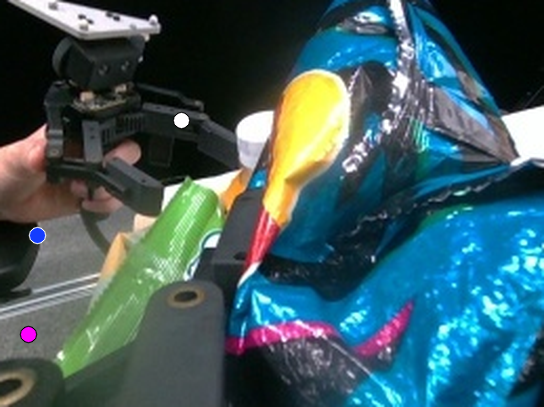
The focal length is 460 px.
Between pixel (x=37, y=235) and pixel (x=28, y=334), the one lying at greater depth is pixel (x=28, y=334).
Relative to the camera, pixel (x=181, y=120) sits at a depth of 33.7 cm.
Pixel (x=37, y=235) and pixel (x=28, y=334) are 106.5 cm apart.
